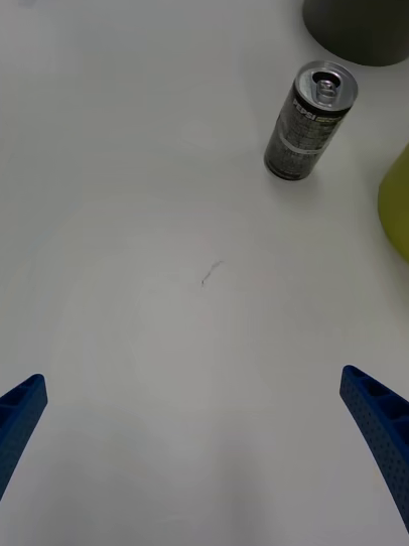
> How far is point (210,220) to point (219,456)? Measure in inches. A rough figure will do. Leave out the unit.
8
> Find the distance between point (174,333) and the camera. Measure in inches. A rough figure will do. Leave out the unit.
13
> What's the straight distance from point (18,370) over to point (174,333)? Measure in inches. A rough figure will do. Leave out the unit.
5
